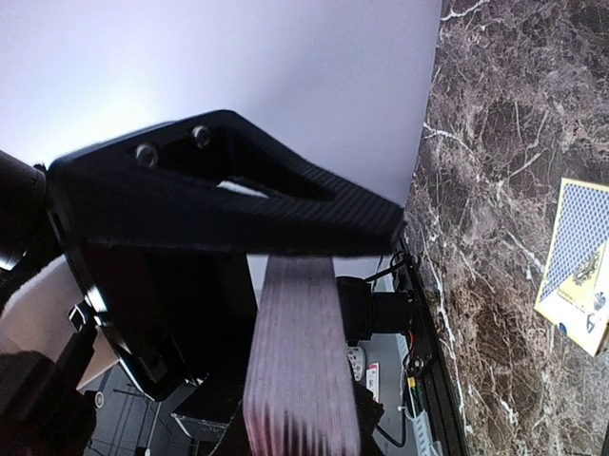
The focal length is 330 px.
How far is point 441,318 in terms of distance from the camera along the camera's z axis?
367mm

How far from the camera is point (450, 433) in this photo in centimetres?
7.8

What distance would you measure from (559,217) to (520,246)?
2.86 inches

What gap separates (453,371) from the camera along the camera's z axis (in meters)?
0.312

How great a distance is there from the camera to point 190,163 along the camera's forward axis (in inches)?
3.65

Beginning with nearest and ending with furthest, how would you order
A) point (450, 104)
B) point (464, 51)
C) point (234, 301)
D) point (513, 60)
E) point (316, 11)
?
point (234, 301), point (513, 60), point (464, 51), point (450, 104), point (316, 11)

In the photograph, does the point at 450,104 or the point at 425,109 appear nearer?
the point at 450,104

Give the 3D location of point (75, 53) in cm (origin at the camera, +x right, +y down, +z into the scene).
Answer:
(-39.1, -31.1, 43.0)

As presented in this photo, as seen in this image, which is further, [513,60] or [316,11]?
[316,11]

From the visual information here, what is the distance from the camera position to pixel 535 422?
0.167 meters

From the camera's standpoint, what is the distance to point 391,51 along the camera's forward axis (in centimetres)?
43.7

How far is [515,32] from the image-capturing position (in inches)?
8.10

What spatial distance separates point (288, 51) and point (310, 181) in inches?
17.29

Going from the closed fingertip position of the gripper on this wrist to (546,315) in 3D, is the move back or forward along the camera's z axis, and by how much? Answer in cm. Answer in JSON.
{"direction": "forward", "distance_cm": 6.9}

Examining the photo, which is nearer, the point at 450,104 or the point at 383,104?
the point at 450,104

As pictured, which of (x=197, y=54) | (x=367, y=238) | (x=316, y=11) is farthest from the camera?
(x=197, y=54)

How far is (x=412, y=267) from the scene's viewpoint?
48.6 centimetres

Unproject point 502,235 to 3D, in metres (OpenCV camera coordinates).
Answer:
(0.185, 0.006, 0.251)

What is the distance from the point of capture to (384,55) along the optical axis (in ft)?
1.447

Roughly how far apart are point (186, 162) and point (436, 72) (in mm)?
424

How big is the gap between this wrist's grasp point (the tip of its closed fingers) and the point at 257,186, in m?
0.066

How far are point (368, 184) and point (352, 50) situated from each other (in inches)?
9.27

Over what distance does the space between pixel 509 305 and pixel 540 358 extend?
61mm

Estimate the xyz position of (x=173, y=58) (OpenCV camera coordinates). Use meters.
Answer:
(-0.195, -0.272, 0.449)

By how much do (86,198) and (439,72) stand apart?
1.480ft

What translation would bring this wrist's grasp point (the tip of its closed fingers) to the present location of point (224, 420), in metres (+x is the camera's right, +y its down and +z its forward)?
(-0.027, 0.019, 0.011)

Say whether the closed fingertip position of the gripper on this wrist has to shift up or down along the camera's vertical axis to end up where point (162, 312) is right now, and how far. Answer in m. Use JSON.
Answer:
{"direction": "up", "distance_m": 0.023}
